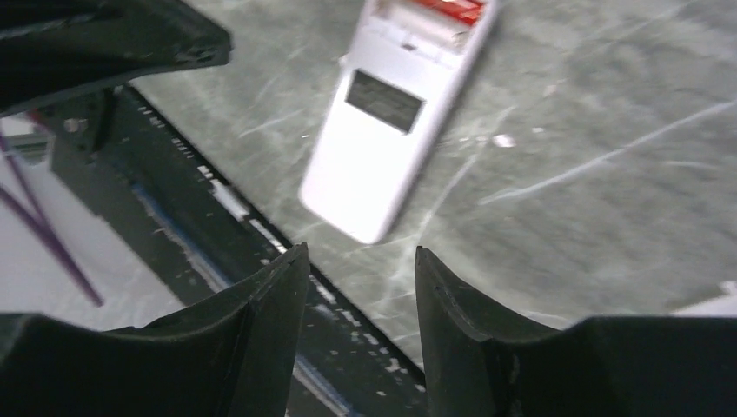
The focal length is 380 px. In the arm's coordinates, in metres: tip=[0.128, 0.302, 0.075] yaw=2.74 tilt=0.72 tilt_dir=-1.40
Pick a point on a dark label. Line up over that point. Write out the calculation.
Dark label: at (375, 97)
Going straight down, the gripper lands at: (415, 211)
Offset right in the image ≈ -0.015 m
Offset up in the image ≈ 0.059 m
Image right, in the arm's axes = (cos(yaw), sin(yaw)) = (cos(2.74), sin(2.74)) = (-0.920, 0.391)
Image up, in the arm's axes = (-sin(yaw), cos(yaw)) = (-0.391, -0.920)
Move = offset right × image right + offset up × image up = -0.015 × (-0.920, 0.391) + 0.059 × (-0.391, -0.920) = (-0.009, -0.060) m
Target = tip + move = (0.128, 0.302) + (-0.009, -0.060) = (0.119, 0.242) m
Distance to move = √((-0.009)² + (-0.060)²) = 0.061 m
Lined up before moving (within 0.02 m)? 0.061 ≥ 0.02, so no
